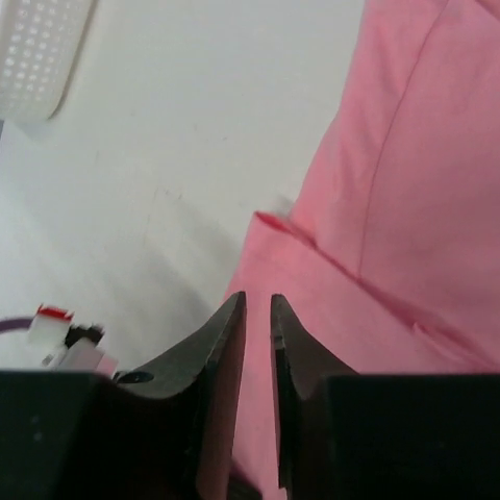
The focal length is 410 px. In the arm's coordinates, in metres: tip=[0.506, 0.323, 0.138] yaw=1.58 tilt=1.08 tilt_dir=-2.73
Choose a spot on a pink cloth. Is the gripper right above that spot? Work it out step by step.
Pink cloth: at (440, 247)
Spot straight below the gripper: (375, 294)
Gap right in the image ≈ 0.037 m
Gap up in the image ≈ 0.026 m
Image right, in the arm's axes = (cos(yaw), sin(yaw)) = (cos(1.58), sin(1.58)) = (-0.009, 1.000)
Image up, in the arm's axes = (-sin(yaw), cos(yaw)) = (-1.000, -0.009)
Move = gap right × image right + gap up × image up = 0.037 × (-0.009, 1.000) + 0.026 × (-1.000, -0.009) = (-0.026, 0.037) m
New position = tip + move = (0.506, 0.323) + (-0.026, 0.037) = (0.480, 0.360) m
Distance to move = √((-0.026)² + 0.037²) = 0.045 m
Lined up (within 0.02 m)? 0.045 ≥ 0.02, so no
